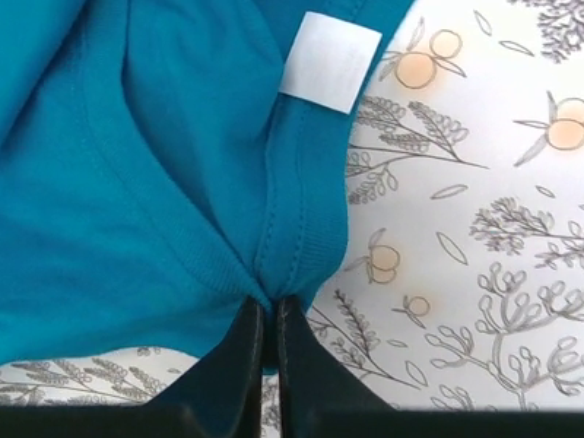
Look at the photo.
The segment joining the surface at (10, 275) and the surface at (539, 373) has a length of 18 cm.
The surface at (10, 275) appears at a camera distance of 20 cm.
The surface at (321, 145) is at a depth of 17 cm.
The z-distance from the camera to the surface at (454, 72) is 17 cm.
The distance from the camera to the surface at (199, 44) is 17 cm.
